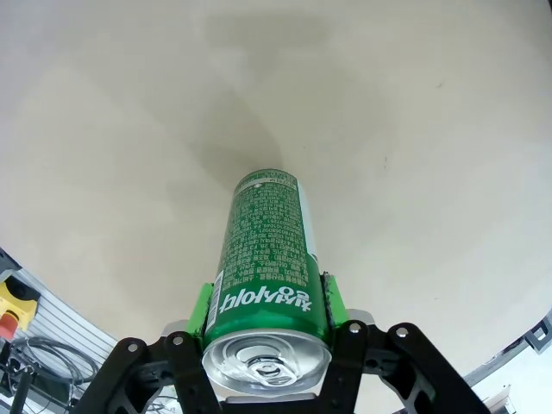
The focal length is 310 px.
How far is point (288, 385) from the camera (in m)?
0.113
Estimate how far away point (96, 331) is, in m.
0.505
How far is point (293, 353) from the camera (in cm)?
10.3
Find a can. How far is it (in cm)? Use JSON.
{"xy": [265, 336], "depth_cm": 10.0}
